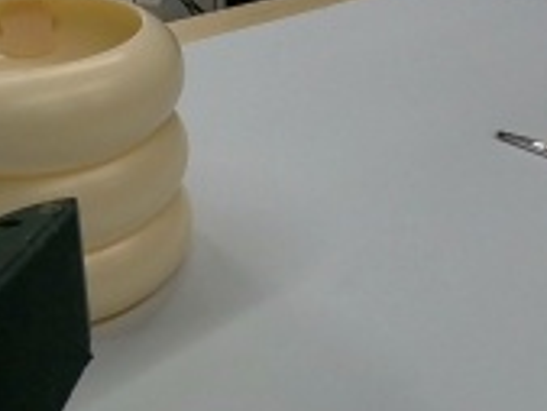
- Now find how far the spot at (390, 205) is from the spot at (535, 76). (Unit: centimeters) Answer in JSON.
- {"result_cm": 20.1}
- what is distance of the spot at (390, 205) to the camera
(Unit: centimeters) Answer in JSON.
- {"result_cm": 33.4}
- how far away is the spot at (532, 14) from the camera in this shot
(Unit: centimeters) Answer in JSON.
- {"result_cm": 57.7}
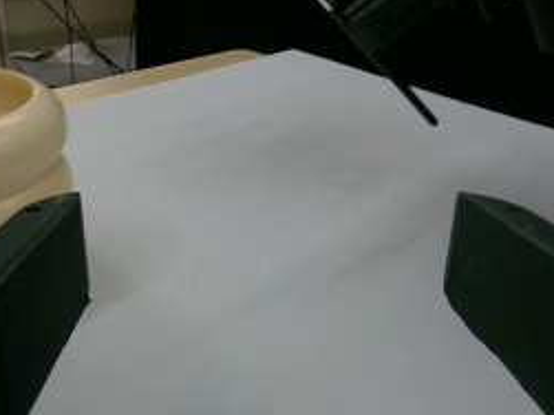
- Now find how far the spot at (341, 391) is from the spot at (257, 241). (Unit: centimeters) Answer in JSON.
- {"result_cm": 11.1}
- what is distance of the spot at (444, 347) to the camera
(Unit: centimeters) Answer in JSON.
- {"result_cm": 25.6}
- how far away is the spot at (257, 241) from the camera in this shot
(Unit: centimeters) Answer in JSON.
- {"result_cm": 30.6}
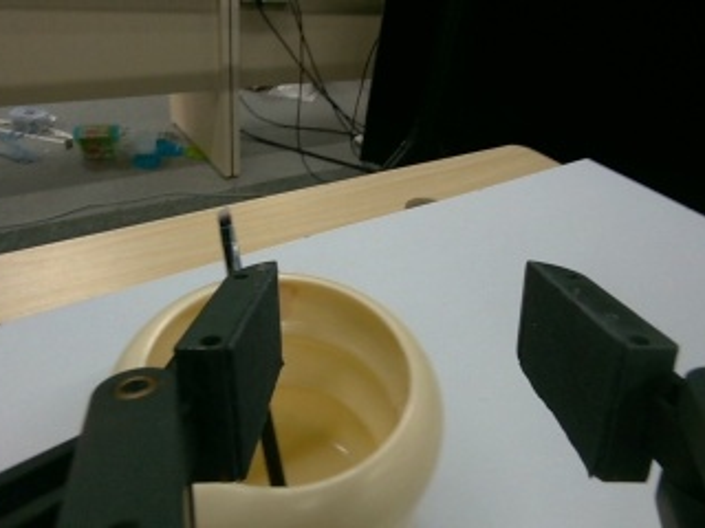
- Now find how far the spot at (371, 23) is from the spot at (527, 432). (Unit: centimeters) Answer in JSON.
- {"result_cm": 166.5}
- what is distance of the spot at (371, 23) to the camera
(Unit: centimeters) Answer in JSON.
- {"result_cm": 164.0}
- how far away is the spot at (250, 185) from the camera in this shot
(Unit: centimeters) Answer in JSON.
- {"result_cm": 172.6}
